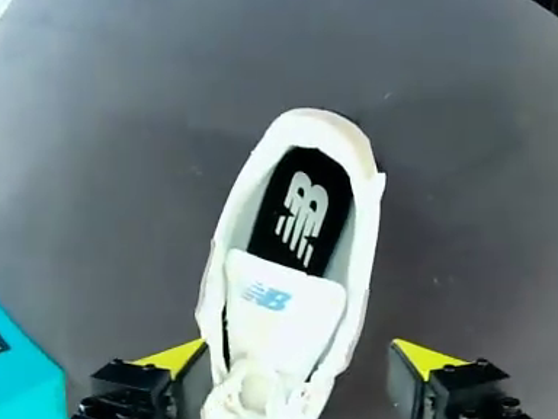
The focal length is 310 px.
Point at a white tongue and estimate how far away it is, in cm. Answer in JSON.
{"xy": [282, 310], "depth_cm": 15.3}
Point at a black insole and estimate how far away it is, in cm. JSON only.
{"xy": [305, 208], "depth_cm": 20.5}
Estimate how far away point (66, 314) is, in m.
0.277
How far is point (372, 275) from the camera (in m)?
0.242
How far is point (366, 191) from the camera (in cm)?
15.3
